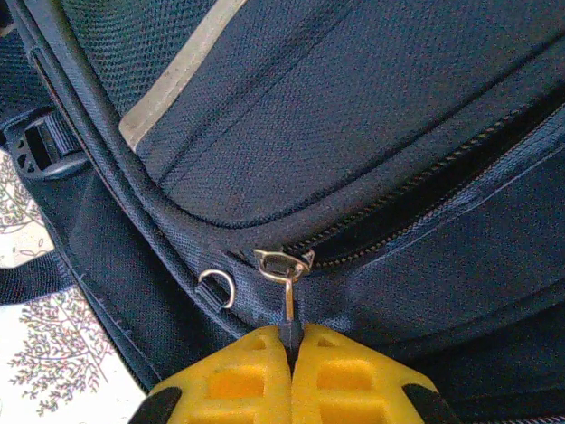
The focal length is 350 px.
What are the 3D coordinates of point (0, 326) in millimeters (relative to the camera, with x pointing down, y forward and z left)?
(57, 173, 139)

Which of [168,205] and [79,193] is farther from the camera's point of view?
[79,193]

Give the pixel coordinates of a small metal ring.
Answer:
(216, 287)

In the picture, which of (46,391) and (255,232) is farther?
(46,391)

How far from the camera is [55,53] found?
12.3 cm

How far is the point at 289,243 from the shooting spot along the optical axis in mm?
84

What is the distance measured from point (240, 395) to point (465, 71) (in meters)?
0.077

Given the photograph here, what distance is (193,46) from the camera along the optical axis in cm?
9.3

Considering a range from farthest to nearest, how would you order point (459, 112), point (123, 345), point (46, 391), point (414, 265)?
point (46, 391), point (123, 345), point (414, 265), point (459, 112)

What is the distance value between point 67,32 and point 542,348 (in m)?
0.168

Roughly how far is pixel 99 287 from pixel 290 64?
0.339 ft

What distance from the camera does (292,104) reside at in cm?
8.1

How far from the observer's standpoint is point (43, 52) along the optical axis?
0.130 m

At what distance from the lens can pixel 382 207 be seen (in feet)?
0.270

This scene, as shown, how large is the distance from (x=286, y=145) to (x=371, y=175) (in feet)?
0.069

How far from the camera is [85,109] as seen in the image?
122 millimetres

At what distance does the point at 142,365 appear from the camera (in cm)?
11.5

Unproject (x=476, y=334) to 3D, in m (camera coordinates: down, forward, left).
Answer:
(0.033, 0.093, -0.052)
